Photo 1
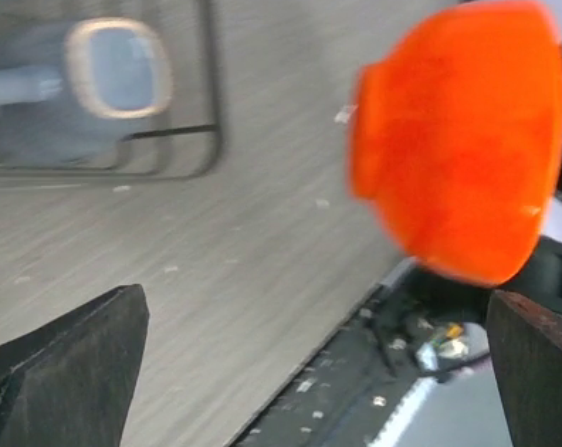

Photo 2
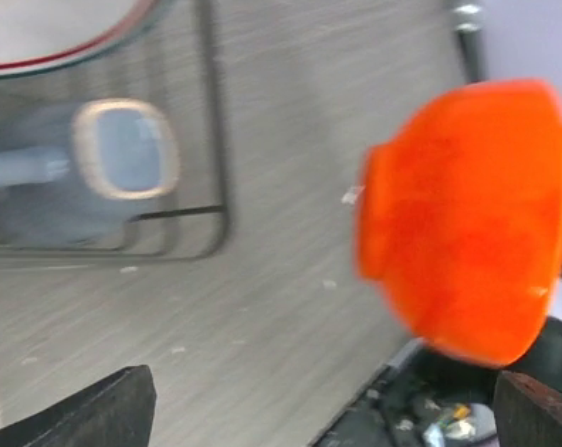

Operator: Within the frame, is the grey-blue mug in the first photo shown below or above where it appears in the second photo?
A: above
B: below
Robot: A
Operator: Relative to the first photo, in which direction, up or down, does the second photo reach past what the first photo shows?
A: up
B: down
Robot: A
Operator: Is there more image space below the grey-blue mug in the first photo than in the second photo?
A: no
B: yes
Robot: B
